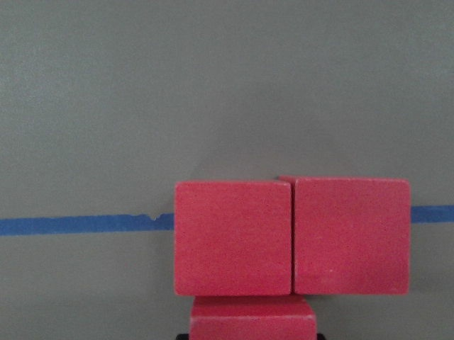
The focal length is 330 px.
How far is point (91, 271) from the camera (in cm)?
19.2
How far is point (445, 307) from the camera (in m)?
0.195
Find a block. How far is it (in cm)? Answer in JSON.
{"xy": [234, 223], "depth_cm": 14.3}
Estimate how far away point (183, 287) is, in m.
0.142
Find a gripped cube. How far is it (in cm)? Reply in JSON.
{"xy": [232, 318], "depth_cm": 13.2}
